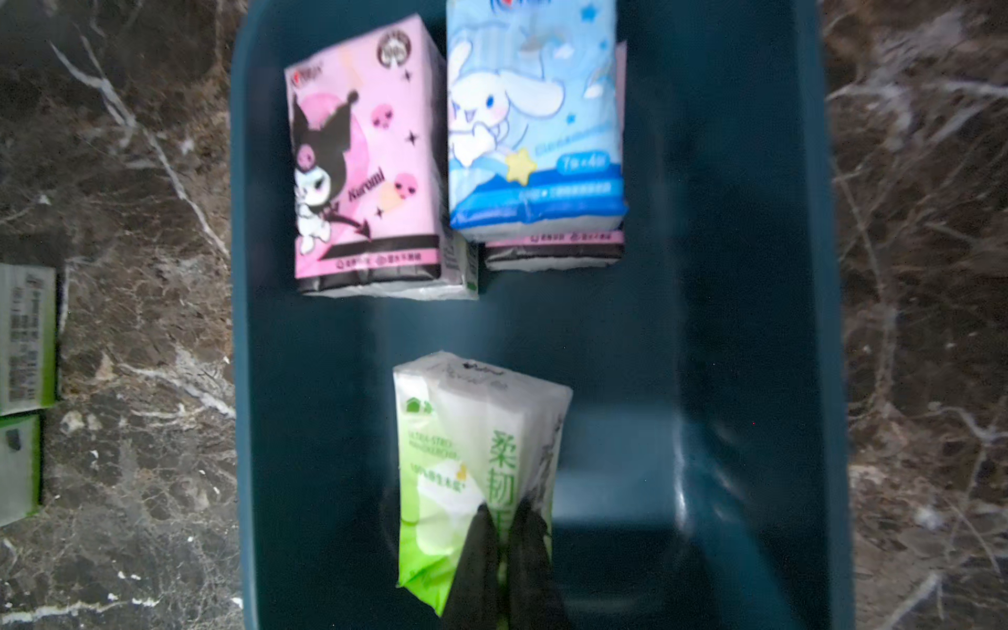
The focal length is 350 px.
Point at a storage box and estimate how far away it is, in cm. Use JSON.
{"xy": [691, 339], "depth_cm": 14.7}
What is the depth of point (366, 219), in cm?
10.9
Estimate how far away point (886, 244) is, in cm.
14.2
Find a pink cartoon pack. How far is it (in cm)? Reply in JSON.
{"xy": [376, 243], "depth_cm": 10.9}
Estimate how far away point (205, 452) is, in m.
0.189
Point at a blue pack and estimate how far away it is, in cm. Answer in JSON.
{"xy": [533, 125], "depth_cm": 10.2}
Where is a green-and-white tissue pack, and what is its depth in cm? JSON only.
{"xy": [481, 416], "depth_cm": 9.1}
